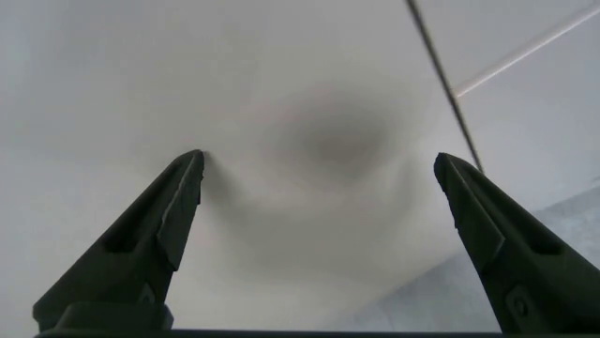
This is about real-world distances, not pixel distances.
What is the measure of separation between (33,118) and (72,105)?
0.052 ft

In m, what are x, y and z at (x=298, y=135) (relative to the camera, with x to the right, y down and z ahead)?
(0.000, -0.017, 0.164)

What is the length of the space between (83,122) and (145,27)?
4.9 centimetres

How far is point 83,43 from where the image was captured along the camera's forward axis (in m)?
0.10

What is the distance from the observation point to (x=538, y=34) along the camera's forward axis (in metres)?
0.16

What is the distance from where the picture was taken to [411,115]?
0.588 ft

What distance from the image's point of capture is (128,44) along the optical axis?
0.10 metres

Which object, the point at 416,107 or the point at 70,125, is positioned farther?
the point at 416,107

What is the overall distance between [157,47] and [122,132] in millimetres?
41

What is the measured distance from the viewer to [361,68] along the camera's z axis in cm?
14.1

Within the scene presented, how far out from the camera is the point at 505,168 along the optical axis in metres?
0.27

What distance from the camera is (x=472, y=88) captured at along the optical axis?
0.580 feet

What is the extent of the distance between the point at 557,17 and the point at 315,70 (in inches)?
4.93

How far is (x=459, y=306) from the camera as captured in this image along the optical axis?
0.59m

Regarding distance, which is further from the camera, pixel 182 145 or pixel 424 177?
pixel 424 177

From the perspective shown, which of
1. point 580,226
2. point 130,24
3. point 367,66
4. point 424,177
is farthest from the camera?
point 580,226

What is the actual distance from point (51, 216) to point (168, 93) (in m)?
0.10

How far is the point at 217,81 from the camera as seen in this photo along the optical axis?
12.4 centimetres

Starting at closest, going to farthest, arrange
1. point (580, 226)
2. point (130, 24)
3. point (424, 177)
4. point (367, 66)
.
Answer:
point (130, 24) < point (367, 66) < point (424, 177) < point (580, 226)

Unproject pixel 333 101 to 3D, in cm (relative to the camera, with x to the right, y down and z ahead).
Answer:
(1.7, -3.3, 15.2)

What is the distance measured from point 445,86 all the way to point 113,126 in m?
0.16

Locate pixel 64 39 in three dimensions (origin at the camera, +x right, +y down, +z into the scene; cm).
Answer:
(-7.4, -4.1, 9.7)

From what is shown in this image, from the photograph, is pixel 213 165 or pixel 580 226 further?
pixel 580 226
